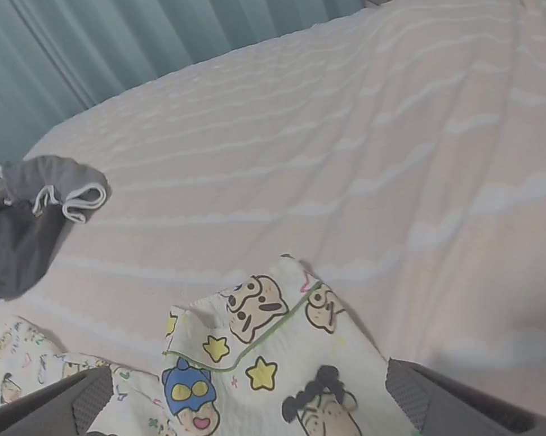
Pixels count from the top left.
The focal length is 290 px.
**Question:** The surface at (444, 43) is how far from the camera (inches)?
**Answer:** 10.7 inches

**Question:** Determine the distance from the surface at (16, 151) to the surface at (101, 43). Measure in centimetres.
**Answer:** 107.7 centimetres

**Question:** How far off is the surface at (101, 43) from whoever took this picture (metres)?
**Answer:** 1.085 metres

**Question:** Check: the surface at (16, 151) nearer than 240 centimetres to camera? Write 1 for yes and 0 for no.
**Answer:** 1

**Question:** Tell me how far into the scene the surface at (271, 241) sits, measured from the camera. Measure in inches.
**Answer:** 10.7 inches

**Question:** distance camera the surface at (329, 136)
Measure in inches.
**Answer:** 13.6 inches

